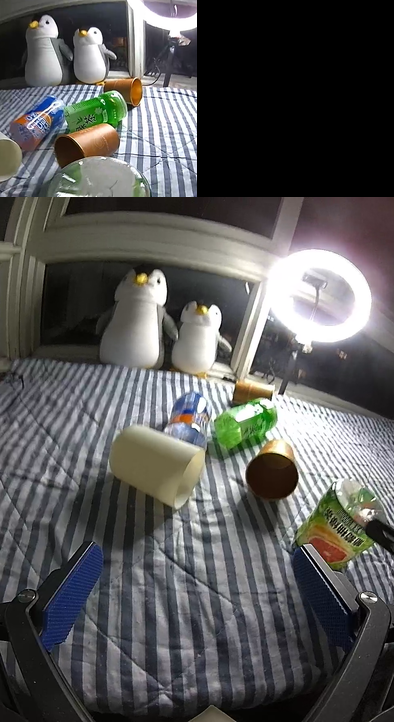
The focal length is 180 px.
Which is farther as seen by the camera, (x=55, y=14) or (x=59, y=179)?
(x=55, y=14)

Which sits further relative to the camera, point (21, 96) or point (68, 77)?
point (68, 77)

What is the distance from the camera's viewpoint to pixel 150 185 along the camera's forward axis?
23.6cm

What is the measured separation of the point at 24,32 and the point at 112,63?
417 millimetres

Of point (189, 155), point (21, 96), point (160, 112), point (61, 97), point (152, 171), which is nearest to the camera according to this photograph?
point (152, 171)

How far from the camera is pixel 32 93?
0.620 meters

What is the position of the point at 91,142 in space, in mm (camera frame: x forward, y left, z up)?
(246, 10, -60)

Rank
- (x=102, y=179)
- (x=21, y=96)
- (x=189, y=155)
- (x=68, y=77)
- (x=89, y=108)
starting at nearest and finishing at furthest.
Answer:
(x=102, y=179), (x=189, y=155), (x=89, y=108), (x=21, y=96), (x=68, y=77)

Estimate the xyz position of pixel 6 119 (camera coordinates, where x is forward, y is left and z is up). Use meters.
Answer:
(0.470, 0.256, -0.046)

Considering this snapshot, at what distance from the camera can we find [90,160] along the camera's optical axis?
15.6 centimetres

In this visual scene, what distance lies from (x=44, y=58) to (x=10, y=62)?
318 millimetres

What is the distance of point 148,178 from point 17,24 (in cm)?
81.1

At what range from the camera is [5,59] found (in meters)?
0.837

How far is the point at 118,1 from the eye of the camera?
631mm

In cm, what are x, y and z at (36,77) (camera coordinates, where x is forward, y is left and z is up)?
(66.0, 22.9, 8.5)

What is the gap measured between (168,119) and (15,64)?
751 millimetres

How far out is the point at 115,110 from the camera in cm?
37.0

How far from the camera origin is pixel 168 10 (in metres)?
0.554

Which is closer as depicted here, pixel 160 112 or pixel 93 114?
pixel 93 114

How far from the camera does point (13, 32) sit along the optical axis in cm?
76.9

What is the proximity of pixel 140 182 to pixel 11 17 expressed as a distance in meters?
0.835

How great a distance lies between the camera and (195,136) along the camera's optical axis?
1.125 ft

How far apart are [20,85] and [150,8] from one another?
1.994 ft
